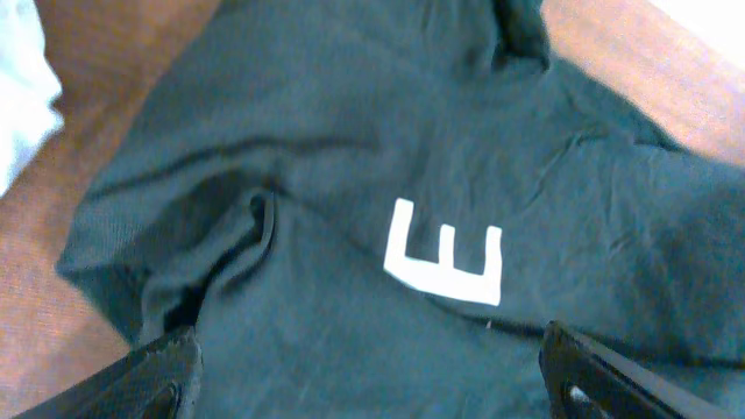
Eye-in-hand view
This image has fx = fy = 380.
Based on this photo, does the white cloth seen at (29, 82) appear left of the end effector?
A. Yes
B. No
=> A
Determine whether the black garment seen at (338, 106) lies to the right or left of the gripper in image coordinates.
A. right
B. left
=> B
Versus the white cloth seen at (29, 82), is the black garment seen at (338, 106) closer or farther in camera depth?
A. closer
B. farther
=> B
